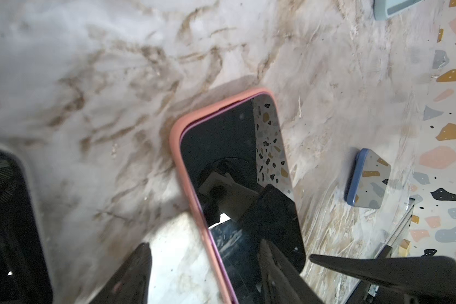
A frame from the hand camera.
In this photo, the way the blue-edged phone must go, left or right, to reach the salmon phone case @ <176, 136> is left.
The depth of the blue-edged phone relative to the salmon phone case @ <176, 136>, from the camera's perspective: farther.
